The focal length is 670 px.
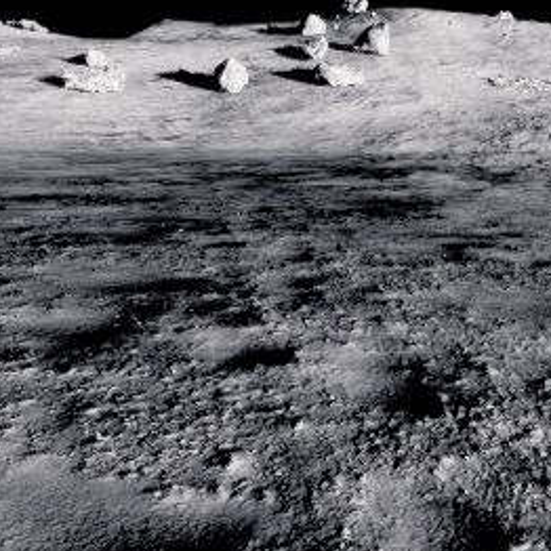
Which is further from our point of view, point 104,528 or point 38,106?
point 38,106

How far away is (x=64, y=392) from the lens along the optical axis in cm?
367

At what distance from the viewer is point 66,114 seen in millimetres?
34896

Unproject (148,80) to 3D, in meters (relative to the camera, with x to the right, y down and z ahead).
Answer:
(-8.57, -13.01, 43.54)

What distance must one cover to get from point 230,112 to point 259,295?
3393cm

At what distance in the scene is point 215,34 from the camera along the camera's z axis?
74.2 m

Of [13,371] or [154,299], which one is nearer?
[13,371]

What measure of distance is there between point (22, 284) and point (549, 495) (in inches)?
172

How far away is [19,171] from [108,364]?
44.5 feet

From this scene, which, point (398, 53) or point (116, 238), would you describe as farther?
point (398, 53)

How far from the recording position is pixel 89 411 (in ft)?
11.4

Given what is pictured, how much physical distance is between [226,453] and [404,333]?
102 inches

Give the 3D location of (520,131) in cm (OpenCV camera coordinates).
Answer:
(1290, -783, 3769)

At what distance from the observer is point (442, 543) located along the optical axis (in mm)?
2751

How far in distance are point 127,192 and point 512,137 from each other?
2785cm

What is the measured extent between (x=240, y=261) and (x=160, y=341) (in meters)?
3.03

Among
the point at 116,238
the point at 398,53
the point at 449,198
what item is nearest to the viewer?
the point at 116,238

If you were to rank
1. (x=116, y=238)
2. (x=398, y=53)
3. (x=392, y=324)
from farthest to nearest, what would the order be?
(x=398, y=53) > (x=116, y=238) > (x=392, y=324)

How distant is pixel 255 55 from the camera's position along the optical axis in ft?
172

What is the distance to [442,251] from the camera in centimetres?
941

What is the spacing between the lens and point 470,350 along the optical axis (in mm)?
5215

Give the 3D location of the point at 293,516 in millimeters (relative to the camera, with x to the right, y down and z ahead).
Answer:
(57, 965, 2793)

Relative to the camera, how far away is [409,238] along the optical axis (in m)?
10.2
